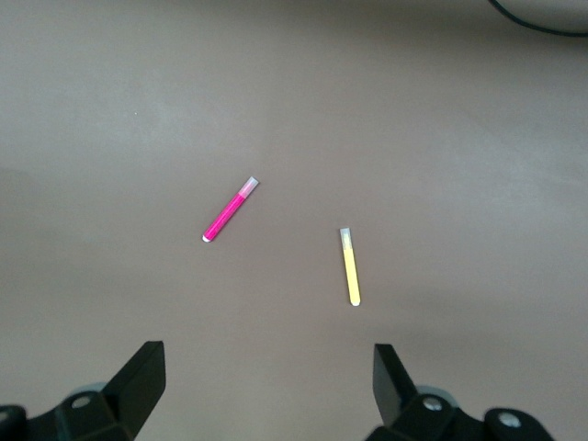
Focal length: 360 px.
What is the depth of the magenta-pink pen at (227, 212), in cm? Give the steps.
Physical span ≈ 13.3 cm
Edge pixels: (204, 241), (255, 179)
Span in pixels = √((255 − 204)² + (241 − 179)²) = 80 px
Distance from the camera = focal length × physical span ÷ span in pixels = 360 × 13.3 ÷ 80 = 59.9 cm
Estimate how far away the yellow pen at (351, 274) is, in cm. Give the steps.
Physical span ≈ 13.3 cm
Edge pixels: (344, 228), (356, 305)
Span in pixels = √((356 − 344)² + (305 − 228)²) = 78 px
Distance from the camera = focal length × physical span ÷ span in pixels = 360 × 13.3 ÷ 78 = 61.4 cm
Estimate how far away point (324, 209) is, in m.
0.592
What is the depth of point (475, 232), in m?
0.591
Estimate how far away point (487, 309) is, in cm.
60.3
